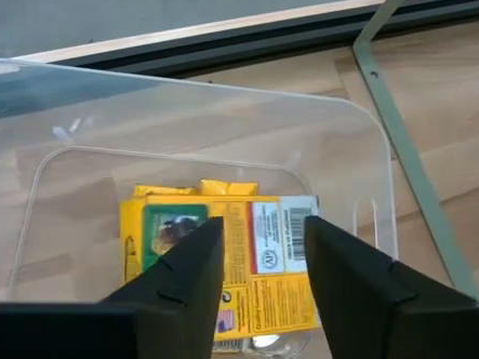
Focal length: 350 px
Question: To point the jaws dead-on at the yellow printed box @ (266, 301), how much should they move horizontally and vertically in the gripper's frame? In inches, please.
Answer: 0.2 inches right, then 2.7 inches down

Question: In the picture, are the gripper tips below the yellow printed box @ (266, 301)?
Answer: no

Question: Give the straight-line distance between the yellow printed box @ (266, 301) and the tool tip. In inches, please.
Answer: 3.3 inches

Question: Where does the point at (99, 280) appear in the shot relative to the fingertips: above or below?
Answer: below

